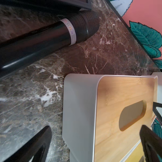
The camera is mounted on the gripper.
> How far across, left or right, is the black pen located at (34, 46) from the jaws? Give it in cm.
Left: 7.5 cm
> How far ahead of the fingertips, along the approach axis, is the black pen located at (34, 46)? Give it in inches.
2.2 in
